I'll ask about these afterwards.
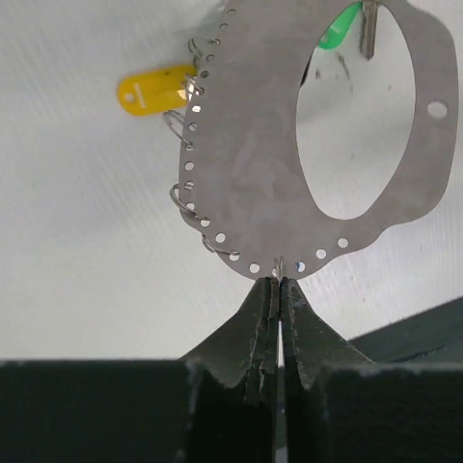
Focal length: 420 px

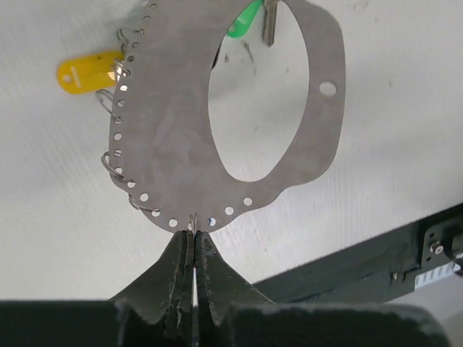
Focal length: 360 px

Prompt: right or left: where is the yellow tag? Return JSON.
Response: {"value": "left"}

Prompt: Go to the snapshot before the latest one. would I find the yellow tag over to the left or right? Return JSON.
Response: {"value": "left"}

